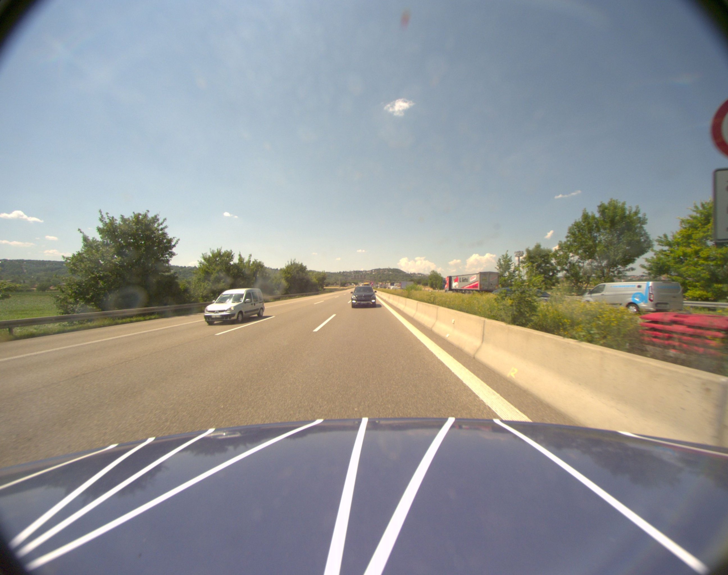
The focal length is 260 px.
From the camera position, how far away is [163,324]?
1446 centimetres

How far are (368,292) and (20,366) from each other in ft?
62.2

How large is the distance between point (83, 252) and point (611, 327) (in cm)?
2766

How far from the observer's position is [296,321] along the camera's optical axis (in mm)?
13506

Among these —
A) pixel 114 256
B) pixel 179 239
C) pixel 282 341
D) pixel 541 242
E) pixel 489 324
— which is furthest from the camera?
pixel 541 242

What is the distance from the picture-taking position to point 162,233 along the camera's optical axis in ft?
66.3

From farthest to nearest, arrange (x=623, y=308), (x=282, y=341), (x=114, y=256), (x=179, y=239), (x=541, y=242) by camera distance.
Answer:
(x=541, y=242), (x=179, y=239), (x=114, y=256), (x=623, y=308), (x=282, y=341)

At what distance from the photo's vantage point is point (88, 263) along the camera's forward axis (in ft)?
52.4

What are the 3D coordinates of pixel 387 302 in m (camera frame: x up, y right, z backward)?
(-1.26, 2.29, -26.26)

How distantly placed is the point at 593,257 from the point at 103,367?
37972 millimetres

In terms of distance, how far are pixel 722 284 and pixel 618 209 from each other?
9319 millimetres

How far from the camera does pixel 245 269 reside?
33.5 m

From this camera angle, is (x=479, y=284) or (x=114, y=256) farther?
(x=479, y=284)

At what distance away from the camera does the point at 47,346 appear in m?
8.94

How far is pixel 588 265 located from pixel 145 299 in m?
44.2

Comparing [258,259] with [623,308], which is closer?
[623,308]

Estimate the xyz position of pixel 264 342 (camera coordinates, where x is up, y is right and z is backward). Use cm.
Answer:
(-172, -330, -838)

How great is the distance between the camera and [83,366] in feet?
20.6

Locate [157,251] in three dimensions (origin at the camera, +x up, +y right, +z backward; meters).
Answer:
(3.02, -16.11, -19.78)

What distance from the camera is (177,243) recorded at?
21388 millimetres

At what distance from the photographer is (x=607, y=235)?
2552cm

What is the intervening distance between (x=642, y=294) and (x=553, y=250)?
69.0 feet

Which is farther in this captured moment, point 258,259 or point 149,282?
point 258,259
